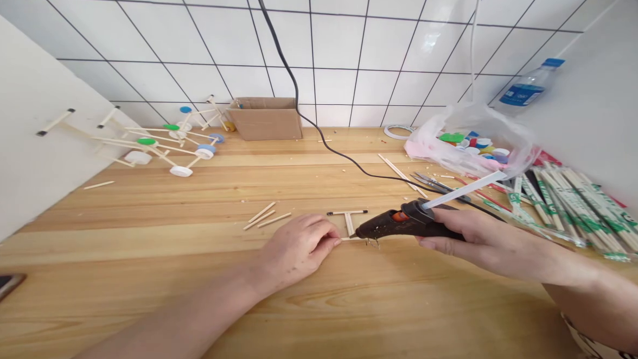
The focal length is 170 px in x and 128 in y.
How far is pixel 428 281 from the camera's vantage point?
0.20m

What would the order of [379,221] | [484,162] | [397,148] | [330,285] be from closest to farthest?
[379,221], [330,285], [484,162], [397,148]

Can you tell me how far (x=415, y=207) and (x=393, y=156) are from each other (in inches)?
10.68

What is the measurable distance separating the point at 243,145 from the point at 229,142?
0.134ft

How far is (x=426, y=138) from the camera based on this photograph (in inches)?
13.52

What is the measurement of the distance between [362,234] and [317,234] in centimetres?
5.8

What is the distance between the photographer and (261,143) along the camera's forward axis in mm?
445

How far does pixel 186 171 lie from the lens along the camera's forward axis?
34.6 centimetres

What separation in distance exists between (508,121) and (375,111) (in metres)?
0.29

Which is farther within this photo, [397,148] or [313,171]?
[397,148]

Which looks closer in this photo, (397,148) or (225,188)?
(225,188)

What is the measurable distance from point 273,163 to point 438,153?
366mm

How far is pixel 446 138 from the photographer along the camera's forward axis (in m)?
0.39

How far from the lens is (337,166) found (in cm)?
37.2

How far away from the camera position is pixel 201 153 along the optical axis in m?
0.38

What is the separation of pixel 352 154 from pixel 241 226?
0.29 meters

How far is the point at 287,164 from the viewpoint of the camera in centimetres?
38.4

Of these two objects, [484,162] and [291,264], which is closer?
[291,264]

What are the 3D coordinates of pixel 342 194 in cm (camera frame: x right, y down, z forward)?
(4.5, 3.6, 31.4)

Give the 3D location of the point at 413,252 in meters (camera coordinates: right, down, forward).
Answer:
(0.135, 0.137, 0.232)

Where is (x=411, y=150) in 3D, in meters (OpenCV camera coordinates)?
(0.218, -0.091, 0.375)

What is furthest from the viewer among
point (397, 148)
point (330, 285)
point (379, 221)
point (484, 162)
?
point (397, 148)

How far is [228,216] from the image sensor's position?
291 mm
